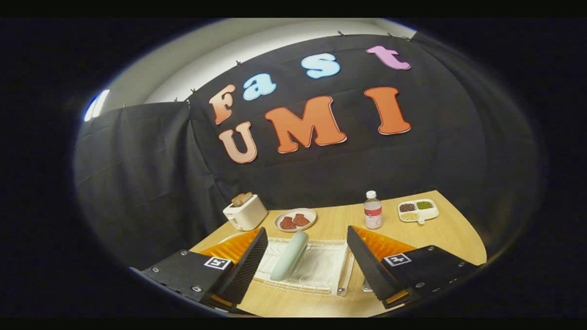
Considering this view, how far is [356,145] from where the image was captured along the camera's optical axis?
25.39 inches

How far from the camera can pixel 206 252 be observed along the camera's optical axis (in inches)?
3.30

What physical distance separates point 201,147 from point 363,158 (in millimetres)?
1063

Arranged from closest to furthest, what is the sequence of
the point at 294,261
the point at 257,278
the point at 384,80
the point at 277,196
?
1. the point at 294,261
2. the point at 257,278
3. the point at 384,80
4. the point at 277,196

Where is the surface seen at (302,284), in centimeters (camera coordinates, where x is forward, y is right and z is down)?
(31.7, 1.8, 37.0)

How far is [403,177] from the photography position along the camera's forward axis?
60.2 cm

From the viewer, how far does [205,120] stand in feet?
3.12

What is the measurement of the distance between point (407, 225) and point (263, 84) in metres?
0.95

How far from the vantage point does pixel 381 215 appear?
1.470ft

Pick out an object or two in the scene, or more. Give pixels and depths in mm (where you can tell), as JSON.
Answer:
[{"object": "pale green plate", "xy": [289, 256], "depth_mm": 283}, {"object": "white divided tray", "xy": [418, 210], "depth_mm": 442}, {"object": "clear bottle", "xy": [373, 210]}, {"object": "white wire dish rack", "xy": [321, 271]}, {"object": "round dish", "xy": [295, 219], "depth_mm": 683}, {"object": "white toaster", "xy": [245, 213], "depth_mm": 675}]

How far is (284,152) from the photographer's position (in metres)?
0.79

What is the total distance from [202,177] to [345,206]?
3.192ft

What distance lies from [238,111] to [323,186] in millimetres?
659

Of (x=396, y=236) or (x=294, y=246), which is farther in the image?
(x=396, y=236)

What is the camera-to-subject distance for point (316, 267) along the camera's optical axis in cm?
36.9

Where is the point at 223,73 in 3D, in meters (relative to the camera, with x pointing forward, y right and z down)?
(0.784, -0.445, -0.670)

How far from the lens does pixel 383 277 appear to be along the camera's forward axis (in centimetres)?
5.2

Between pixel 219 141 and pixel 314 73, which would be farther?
pixel 219 141
